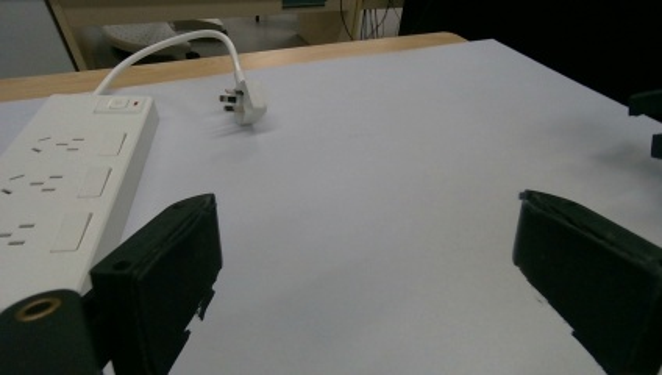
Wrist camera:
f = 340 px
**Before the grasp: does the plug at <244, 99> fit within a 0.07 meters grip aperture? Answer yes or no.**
Yes.

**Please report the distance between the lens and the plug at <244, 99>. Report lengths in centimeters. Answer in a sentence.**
The plug at <244, 99> lies at roughly 32.9 centimeters from the camera.

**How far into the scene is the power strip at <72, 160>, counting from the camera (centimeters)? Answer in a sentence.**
In camera coordinates, the power strip at <72, 160> has a depth of 25.0 centimeters.

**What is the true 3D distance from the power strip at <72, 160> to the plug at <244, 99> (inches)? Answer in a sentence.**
As the crow flies, the power strip at <72, 160> to the plug at <244, 99> is 5.9 inches.

